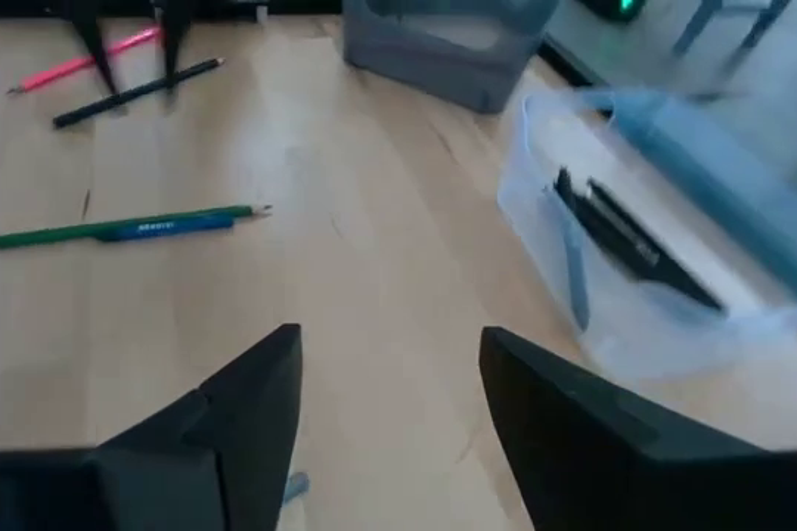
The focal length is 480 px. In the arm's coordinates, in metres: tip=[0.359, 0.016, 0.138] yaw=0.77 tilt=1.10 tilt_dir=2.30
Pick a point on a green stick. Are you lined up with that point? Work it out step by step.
Green stick: pixel (239, 211)
Where the gripper would land if it went straight down: (346, 523)
Error right in the picture ~ -0.079 m
Error up in the picture ~ 0.194 m
Picture right, in the arm's axes = (cos(yaw), sin(yaw)) = (cos(0.77), sin(0.77)) = (0.718, 0.696)
Picture up, in the arm's axes = (-sin(yaw), cos(yaw)) = (-0.696, 0.718)
Move = error right * picture right + error up * picture up = -0.079 * (0.718, 0.696) + 0.194 * (-0.696, 0.718) = (-0.192, 0.084) m
Target = tip + move = (0.359, 0.016) + (-0.192, 0.084) = (0.167, 0.100) m
Length of the move = sqrt((-0.192)**2 + 0.084**2) = 0.210 m
Lined up (within 0.02 m)? 0.210 >= 0.02, so no
